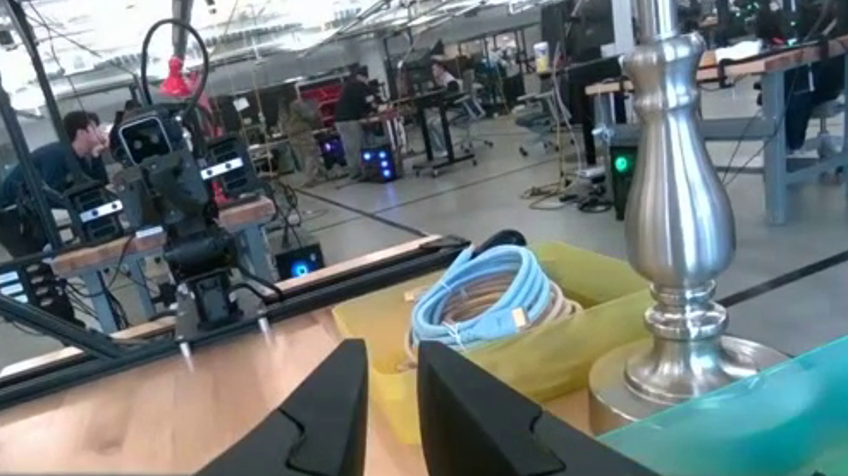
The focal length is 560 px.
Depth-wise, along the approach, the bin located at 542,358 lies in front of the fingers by 11.1 in.
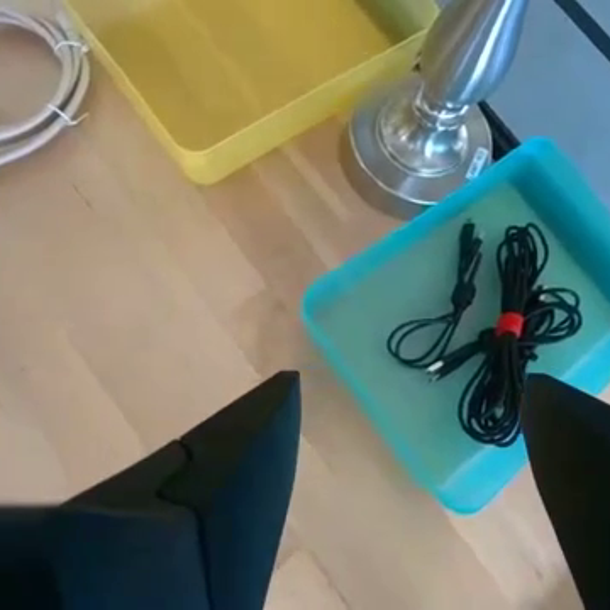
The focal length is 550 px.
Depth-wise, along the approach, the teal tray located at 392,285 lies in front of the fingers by 13.2 in.
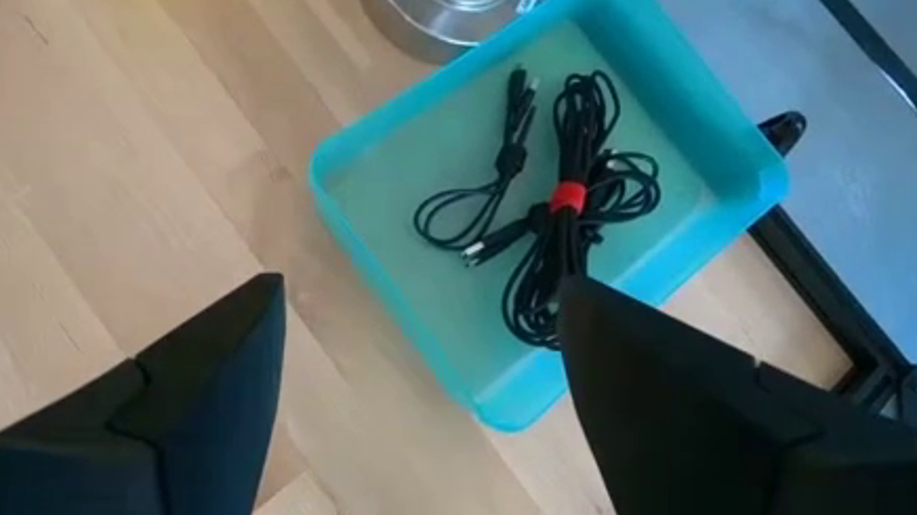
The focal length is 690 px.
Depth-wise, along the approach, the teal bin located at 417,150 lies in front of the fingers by 13.2 in.
